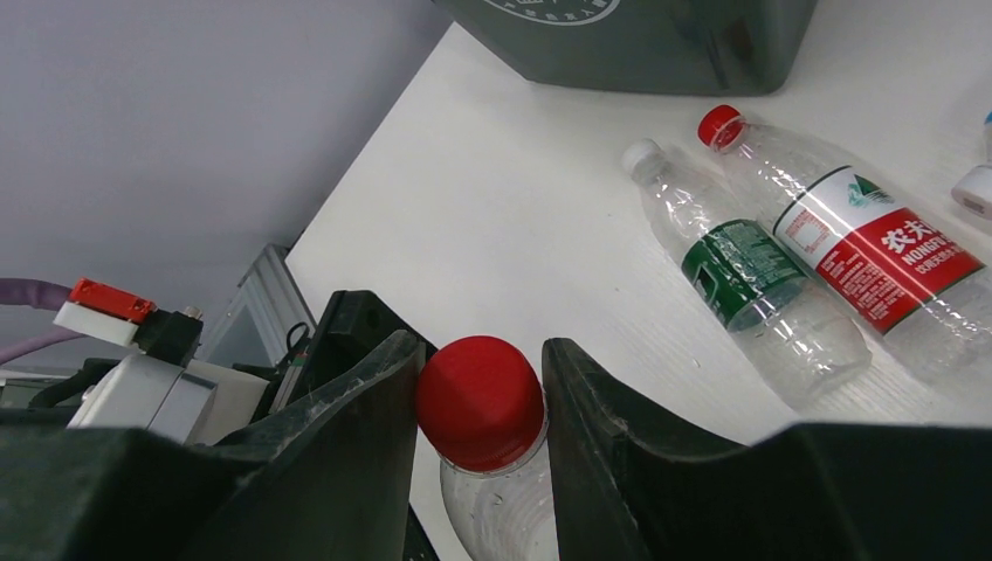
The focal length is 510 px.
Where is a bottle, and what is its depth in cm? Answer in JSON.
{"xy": [800, 341], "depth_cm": 30.7}
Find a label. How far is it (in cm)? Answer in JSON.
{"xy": [887, 260], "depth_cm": 28.4}
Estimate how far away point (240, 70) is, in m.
0.587
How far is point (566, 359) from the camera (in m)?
0.113
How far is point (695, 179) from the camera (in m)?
0.373
